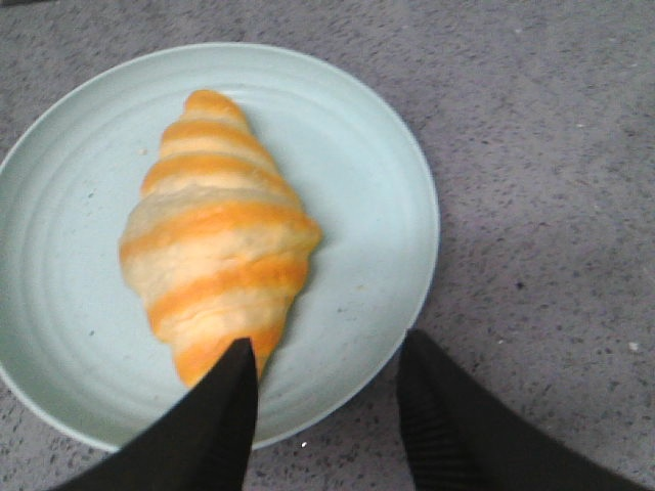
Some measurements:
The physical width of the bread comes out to 79 millimetres.
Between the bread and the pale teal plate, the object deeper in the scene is the pale teal plate.
